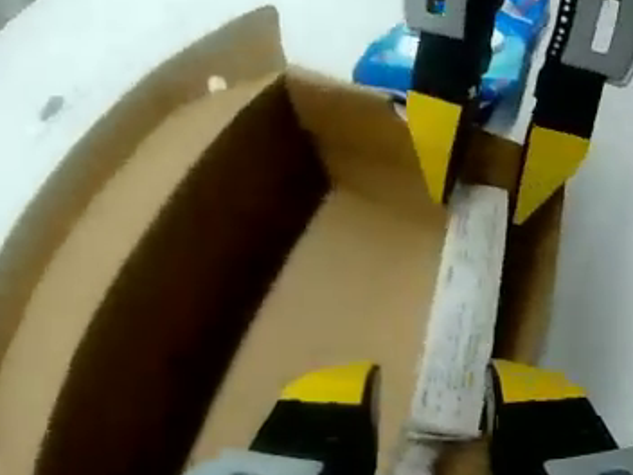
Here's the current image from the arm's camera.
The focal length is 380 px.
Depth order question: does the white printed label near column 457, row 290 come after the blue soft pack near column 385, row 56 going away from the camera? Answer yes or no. no
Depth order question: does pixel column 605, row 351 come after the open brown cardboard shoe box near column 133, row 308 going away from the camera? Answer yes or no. yes
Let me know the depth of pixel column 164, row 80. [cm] 26.9 cm
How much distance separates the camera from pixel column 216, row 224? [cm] 18.5 cm
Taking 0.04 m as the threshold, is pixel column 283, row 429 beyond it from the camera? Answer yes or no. yes
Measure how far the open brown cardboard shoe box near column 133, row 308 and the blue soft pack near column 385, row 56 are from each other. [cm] 23.8 cm
